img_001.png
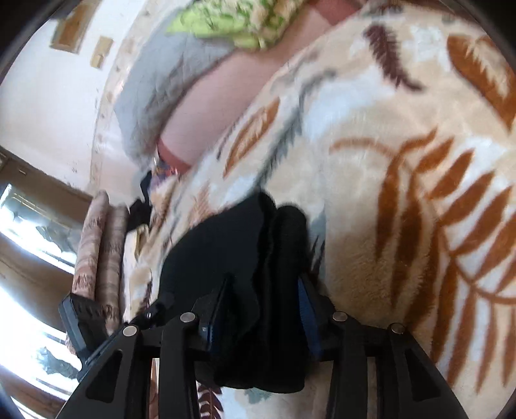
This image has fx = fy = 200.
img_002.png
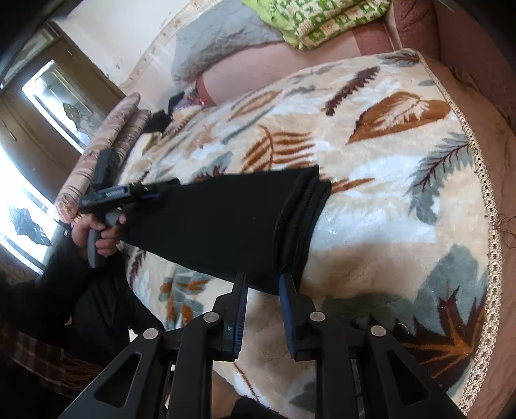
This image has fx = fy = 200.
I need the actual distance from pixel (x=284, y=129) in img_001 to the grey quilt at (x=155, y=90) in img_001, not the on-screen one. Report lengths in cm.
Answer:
approx. 48 centimetres
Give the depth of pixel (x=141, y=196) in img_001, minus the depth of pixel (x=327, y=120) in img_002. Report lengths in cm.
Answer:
90 centimetres
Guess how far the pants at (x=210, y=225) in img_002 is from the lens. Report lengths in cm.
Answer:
approx. 22 centimetres
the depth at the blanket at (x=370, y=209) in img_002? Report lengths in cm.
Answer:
approx. 14 centimetres
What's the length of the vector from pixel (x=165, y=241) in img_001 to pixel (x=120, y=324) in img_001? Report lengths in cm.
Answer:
approx. 40 centimetres
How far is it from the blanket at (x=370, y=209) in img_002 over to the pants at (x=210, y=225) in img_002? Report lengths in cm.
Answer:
approx. 16 centimetres
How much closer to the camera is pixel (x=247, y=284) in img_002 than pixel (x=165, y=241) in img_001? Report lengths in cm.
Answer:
32 centimetres
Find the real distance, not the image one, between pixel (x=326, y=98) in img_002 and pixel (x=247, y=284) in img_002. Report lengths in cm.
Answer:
approx. 33 centimetres
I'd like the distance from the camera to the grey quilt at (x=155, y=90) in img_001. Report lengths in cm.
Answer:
approx. 42 centimetres
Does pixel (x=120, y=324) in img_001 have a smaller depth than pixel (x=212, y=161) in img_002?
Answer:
no
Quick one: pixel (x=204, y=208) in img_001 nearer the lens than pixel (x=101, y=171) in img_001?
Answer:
yes
